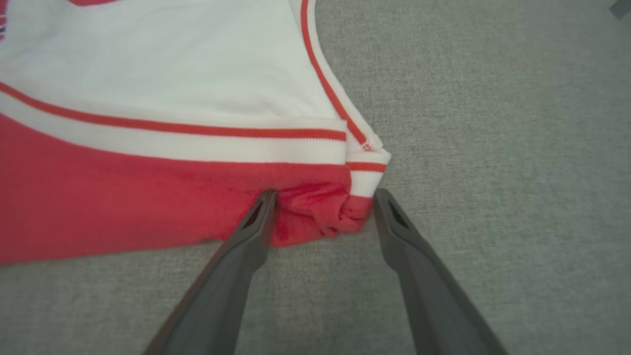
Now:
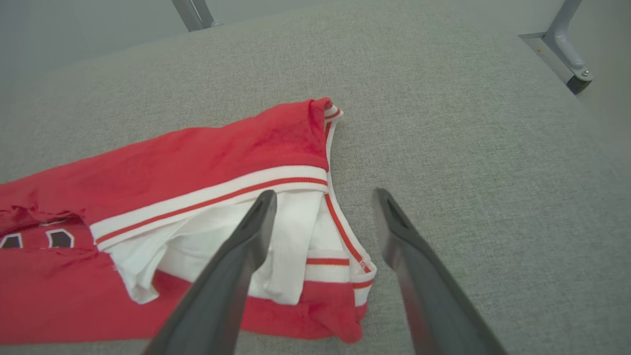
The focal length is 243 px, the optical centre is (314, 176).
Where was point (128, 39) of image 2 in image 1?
out of view
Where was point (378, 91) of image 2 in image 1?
[480, 169]
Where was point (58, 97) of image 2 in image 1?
out of view
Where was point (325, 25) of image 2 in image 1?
out of view
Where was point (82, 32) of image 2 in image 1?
out of view
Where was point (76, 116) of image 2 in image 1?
out of view
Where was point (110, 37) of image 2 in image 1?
out of view
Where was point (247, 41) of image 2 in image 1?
out of view
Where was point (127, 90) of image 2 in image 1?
out of view
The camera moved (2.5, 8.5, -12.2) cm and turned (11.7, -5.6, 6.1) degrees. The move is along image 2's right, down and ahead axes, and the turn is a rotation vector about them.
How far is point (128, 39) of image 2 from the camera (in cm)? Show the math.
Match in image 1: out of view, so can't triangulate
Estimated depth ≈ 55.3 cm
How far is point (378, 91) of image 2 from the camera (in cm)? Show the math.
Match in image 1: (480, 169)
Lens distortion: small
Without the rotation = (480, 169) rotated by (-11.7, 5.6, -6.1) degrees = (520, 200)
Shift in x = 520 - 378 = 142 px
Pixels from centre = 520 - 314 = 206 px
Depth = (focal length * move right - pixels from centre * move ahead) / shift = (243 * 2.5 - 206 * (-12.2)) / 142 = (607.5 - (-2513.2)) / 142 = 3120.7 / 142 = 22.0 cm
